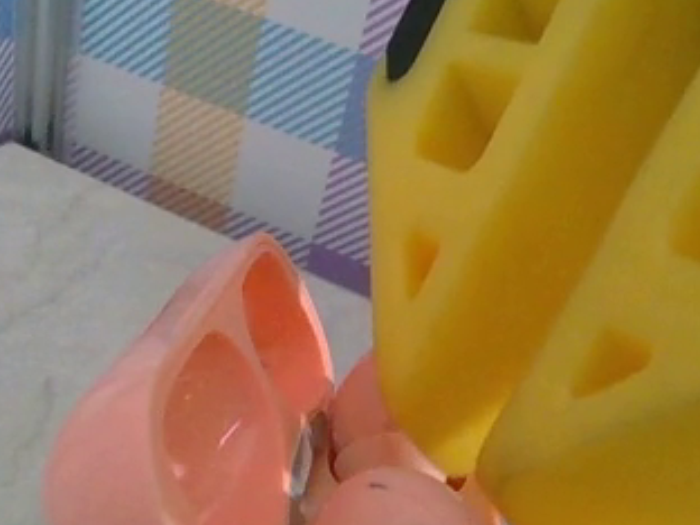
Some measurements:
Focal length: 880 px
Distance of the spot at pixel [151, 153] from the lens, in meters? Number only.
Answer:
0.846
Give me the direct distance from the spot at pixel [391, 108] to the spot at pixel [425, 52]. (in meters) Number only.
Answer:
0.006
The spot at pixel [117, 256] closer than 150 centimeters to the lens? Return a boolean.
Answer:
True
